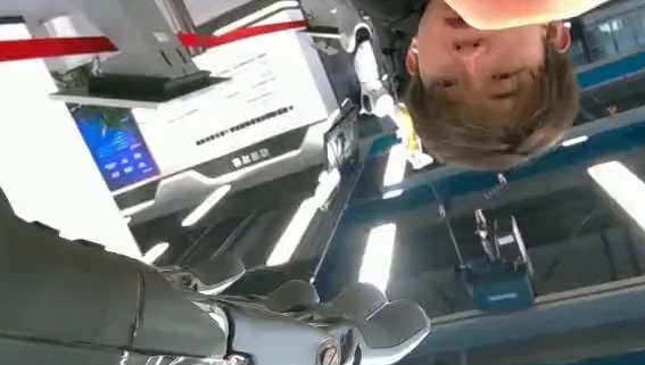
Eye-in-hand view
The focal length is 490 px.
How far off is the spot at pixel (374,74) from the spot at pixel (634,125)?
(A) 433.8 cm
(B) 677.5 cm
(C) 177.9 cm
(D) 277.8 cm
D
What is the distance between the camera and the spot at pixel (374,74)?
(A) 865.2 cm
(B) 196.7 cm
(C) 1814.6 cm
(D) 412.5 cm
B
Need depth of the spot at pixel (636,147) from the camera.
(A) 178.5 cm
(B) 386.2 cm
B
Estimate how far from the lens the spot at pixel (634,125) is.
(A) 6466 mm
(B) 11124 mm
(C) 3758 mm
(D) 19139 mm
C
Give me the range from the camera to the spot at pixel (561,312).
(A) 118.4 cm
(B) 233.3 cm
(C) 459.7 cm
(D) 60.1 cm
B
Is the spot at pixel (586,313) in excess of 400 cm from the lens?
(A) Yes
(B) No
B
